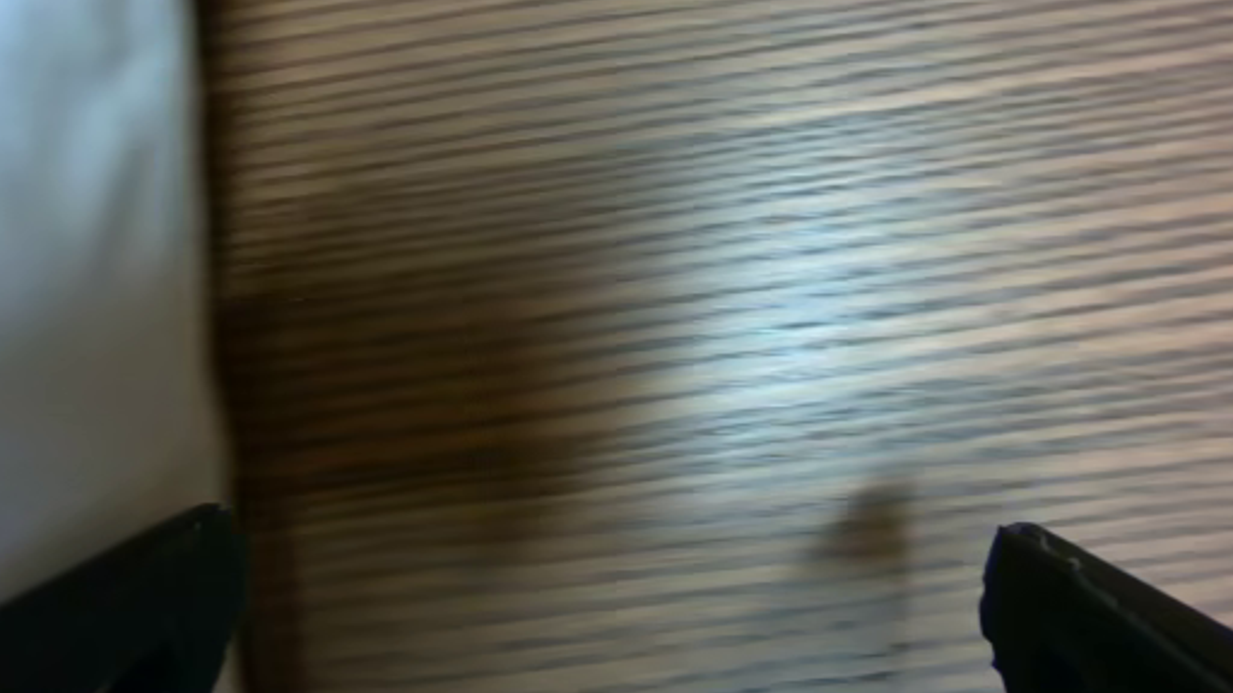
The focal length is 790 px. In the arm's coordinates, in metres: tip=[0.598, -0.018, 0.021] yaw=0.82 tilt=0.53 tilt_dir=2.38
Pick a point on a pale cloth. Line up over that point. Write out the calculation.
Pale cloth: at (34, 434)
Spot straight below the gripper: (612, 509)
Offset right in the image ≈ -0.088 m
Offset up in the image ≈ 0.011 m
Image right, in the arm's axes = (cos(yaw), sin(yaw)) = (cos(0.82), sin(0.82)) = (0.682, 0.731)
Image up, in the arm's axes = (-sin(yaw), cos(yaw)) = (-0.731, 0.682)
Move = offset right × image right + offset up × image up = -0.088 × (0.682, 0.731) + 0.011 × (-0.731, 0.682) = (-0.068, -0.057) m
Goal = tip + move = (0.598, -0.018) + (-0.068, -0.057) = (0.530, -0.075) m
Distance to move = √((-0.068)² + (-0.057)²) = 0.089 m
Lined up before the move (within 0.02 m)? 0.089 ≥ 0.02, so no
